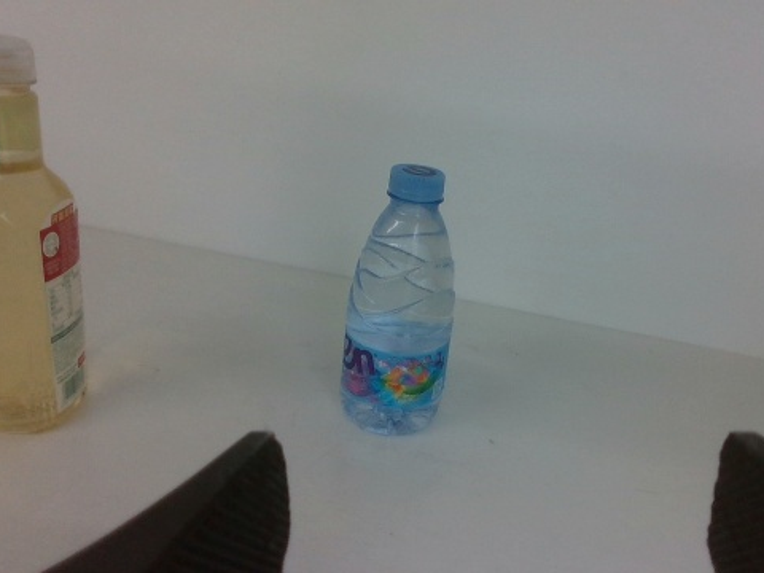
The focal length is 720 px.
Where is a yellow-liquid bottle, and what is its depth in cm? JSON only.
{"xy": [19, 287], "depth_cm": 37.0}
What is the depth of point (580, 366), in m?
0.598
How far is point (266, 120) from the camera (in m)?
0.645
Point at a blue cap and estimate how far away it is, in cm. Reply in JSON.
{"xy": [416, 182], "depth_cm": 40.7}
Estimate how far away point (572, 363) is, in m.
0.601
